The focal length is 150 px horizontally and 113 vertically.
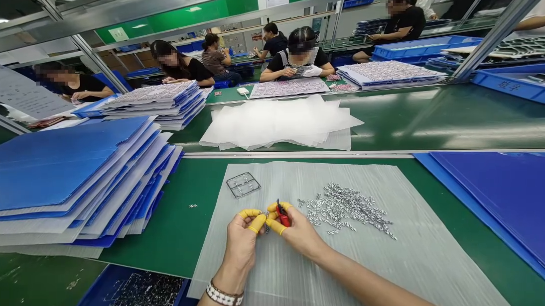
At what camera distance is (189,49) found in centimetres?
384.7

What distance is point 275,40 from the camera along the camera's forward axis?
200.5 cm

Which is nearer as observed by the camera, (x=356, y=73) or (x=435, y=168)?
(x=435, y=168)

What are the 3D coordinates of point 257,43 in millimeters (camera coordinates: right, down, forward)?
(-416, -4051, 3903)

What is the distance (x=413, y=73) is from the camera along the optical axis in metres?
0.998

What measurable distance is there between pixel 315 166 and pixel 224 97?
1.015 m

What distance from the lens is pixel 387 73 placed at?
41.06 inches

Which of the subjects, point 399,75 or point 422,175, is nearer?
point 422,175

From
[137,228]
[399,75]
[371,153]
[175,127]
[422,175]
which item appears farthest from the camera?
[399,75]

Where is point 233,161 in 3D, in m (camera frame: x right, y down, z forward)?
(-0.149, 0.039, 0.573)

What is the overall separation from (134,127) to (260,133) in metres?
0.457

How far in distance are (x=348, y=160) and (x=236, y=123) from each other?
0.497 metres

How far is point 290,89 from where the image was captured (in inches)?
41.44

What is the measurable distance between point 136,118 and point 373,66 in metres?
1.512

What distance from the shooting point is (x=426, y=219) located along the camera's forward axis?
0.432 meters

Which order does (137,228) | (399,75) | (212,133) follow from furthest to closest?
1. (399,75)
2. (212,133)
3. (137,228)

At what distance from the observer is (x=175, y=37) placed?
2.237 metres

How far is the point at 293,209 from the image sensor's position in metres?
0.341

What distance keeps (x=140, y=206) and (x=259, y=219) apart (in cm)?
34.1

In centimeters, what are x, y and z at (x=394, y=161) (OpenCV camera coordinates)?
(36.8, 2.7, 56.9)

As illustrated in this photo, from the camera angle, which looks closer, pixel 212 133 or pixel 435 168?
pixel 435 168

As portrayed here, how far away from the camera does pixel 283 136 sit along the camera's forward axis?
2.149ft

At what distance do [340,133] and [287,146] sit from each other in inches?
8.90
